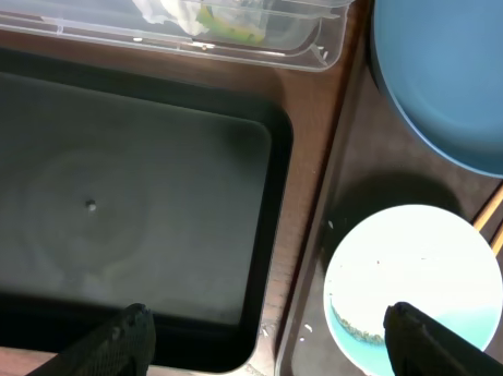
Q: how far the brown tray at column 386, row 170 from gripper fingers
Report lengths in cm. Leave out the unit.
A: 21.9
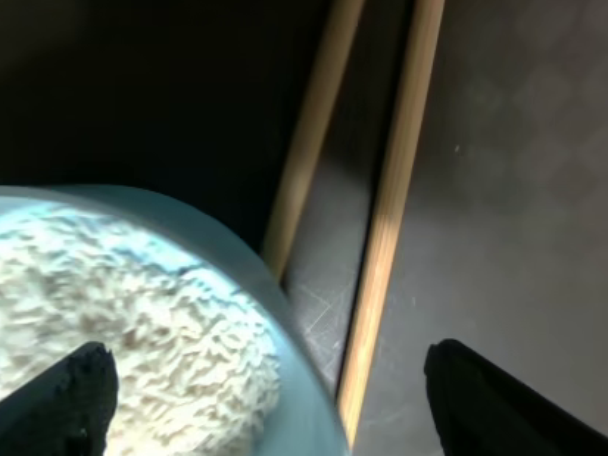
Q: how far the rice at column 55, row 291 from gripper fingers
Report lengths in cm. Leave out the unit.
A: 6.4
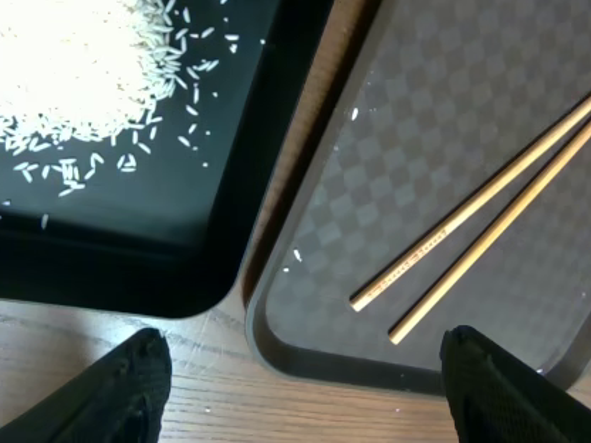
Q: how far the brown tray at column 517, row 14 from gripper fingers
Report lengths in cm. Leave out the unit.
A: 24.1
